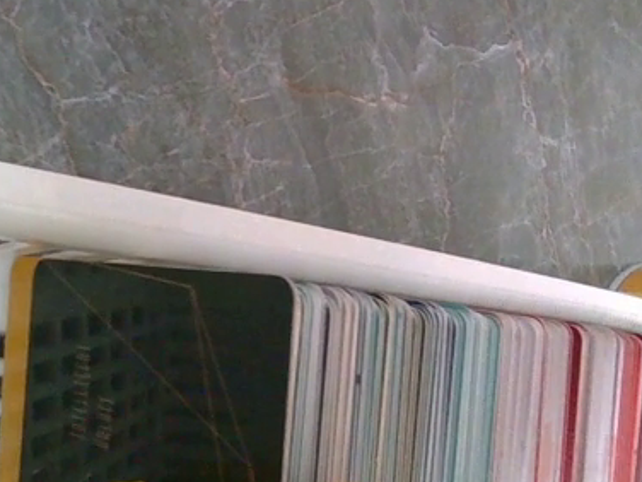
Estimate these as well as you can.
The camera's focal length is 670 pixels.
- nearer the camera, the dark grey-black credit card near (157,411) or pixel (241,193): the dark grey-black credit card near (157,411)
- pixel (222,375)/pixel (444,359) farther from lens: pixel (444,359)
- range to pixel (159,253): 0.095 m
- pixel (576,376) distance to camera: 0.136 m
- pixel (415,26) or pixel (613,250) nearer camera: pixel (415,26)
- 3D distance between the dark grey-black credit card near (157,411) and pixel (222,375): 0.012 m
